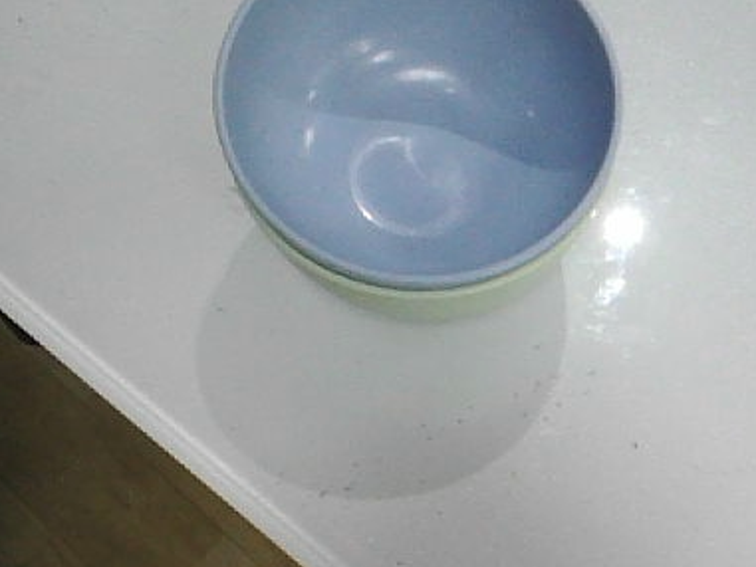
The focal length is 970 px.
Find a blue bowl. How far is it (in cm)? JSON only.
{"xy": [417, 113], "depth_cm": 38.4}
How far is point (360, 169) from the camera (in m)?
0.379
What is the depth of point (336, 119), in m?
0.375
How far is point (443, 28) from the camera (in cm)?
36.9
